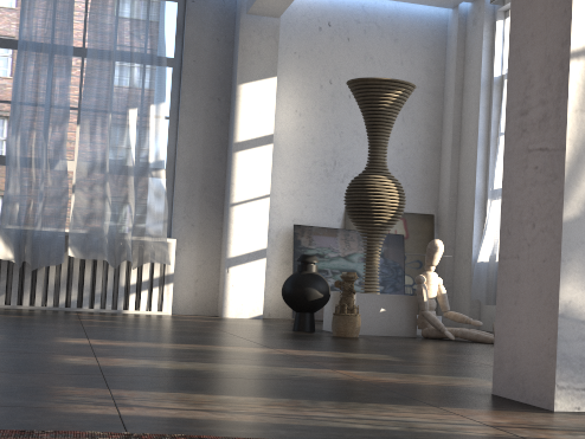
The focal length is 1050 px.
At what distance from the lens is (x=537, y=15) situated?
13.4ft

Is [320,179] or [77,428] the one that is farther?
[320,179]

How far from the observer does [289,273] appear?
12.6 metres

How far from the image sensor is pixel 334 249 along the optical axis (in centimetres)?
1258

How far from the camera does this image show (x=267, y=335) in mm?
8300

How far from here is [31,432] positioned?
2541mm

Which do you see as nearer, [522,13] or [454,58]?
[522,13]

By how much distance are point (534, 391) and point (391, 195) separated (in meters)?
5.72

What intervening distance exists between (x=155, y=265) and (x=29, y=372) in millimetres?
7634

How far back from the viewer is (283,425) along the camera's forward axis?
3015 millimetres

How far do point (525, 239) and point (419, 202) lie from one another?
29.5 ft

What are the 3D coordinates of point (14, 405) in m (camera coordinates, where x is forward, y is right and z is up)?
(3.23, -0.83, -0.56)

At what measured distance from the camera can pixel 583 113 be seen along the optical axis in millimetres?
3765

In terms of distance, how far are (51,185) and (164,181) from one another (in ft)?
3.91

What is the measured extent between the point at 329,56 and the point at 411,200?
2036 millimetres

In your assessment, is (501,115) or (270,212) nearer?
(501,115)

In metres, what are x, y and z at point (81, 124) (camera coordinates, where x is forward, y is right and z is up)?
(11.92, -2.32, 1.05)

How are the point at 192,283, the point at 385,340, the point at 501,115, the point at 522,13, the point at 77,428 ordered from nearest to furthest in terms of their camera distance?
the point at 77,428 < the point at 522,13 < the point at 385,340 < the point at 501,115 < the point at 192,283

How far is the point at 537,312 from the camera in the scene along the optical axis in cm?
388

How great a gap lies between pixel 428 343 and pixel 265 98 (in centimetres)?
490

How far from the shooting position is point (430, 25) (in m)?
13.1

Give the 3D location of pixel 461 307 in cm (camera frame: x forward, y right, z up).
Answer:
(1232, 200, -104)

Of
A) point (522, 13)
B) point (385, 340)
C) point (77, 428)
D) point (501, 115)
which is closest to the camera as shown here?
point (77, 428)
